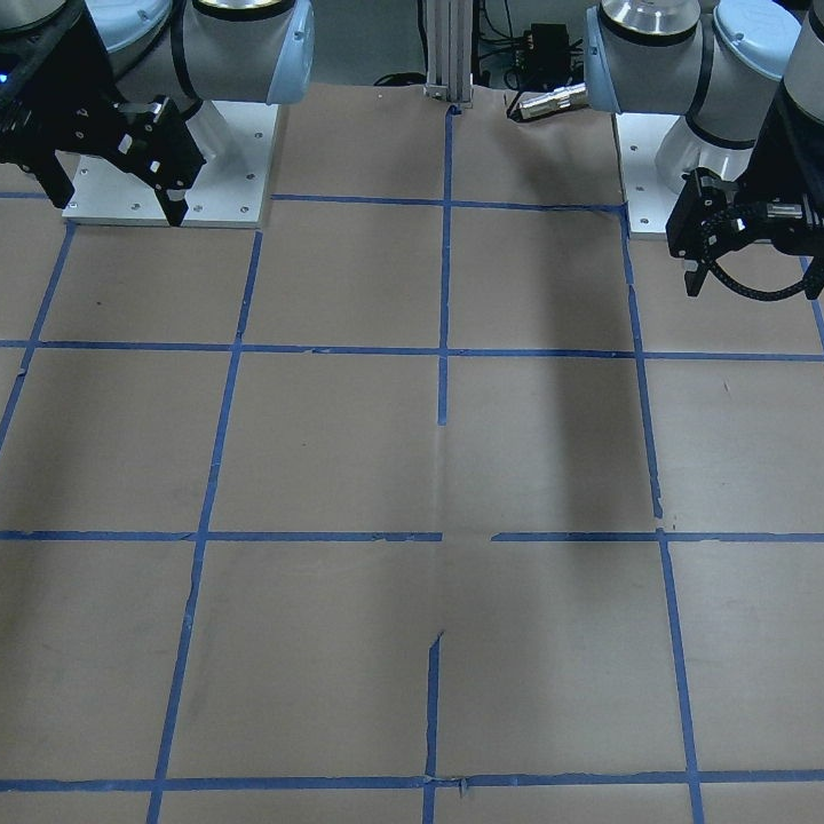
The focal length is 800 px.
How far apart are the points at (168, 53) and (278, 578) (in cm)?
60.7
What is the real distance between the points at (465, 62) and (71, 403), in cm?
69.8
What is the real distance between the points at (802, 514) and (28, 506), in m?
0.84
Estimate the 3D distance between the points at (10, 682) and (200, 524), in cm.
22.0
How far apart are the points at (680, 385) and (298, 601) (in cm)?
50.2
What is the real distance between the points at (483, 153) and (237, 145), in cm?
34.0
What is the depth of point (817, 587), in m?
0.84
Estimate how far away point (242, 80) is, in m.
0.93
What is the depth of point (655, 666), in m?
0.80
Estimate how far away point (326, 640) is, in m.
0.80
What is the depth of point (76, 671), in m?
0.77
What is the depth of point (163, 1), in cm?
89.0
